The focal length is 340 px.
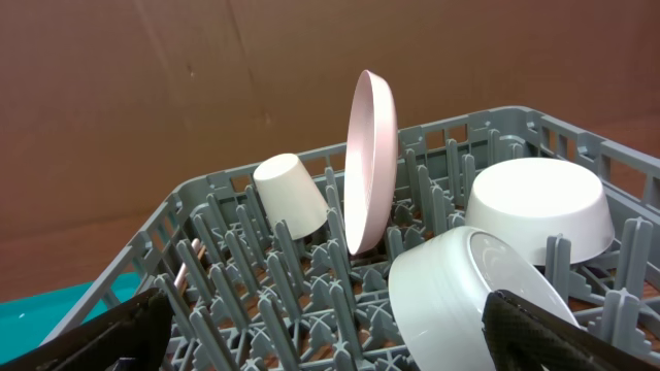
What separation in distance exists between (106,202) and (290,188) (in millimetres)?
528

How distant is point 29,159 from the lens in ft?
2.15

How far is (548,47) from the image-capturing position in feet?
1.73

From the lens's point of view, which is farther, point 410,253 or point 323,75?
point 323,75

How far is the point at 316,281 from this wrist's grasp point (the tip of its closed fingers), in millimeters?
244

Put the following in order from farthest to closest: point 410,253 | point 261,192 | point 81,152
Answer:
point 81,152 → point 261,192 → point 410,253

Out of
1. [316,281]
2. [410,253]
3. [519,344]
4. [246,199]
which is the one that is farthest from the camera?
[246,199]

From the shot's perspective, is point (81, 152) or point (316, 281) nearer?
point (316, 281)

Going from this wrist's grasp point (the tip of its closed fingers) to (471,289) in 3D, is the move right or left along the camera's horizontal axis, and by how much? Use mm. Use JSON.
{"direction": "right", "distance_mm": 73}

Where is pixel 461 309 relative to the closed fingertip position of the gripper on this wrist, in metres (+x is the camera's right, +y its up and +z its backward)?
(0.066, -0.026, -0.067)

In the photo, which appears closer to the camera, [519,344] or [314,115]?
[519,344]

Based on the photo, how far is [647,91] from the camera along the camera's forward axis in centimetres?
54.9

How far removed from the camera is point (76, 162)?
0.65 meters

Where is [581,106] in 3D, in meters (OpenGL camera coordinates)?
(0.433, 0.132, -0.564)

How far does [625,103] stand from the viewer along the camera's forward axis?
1.832ft

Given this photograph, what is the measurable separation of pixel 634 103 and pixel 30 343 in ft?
3.10

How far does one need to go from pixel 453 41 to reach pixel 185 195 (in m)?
0.47

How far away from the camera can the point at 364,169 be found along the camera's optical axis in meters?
0.42

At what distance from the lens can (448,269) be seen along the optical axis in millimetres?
179

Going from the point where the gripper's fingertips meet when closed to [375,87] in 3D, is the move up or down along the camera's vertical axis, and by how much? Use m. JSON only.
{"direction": "up", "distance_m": 0.117}

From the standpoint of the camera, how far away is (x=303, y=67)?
1.823 feet

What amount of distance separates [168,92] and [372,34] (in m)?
0.36

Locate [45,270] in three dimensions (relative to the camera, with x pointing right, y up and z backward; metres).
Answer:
(-0.477, -0.147, -0.561)

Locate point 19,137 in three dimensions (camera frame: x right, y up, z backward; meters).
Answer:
(-0.592, 0.090, -0.637)

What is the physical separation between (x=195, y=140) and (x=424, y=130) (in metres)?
0.41

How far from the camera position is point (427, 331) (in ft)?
0.54

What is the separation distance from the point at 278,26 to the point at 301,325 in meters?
0.44
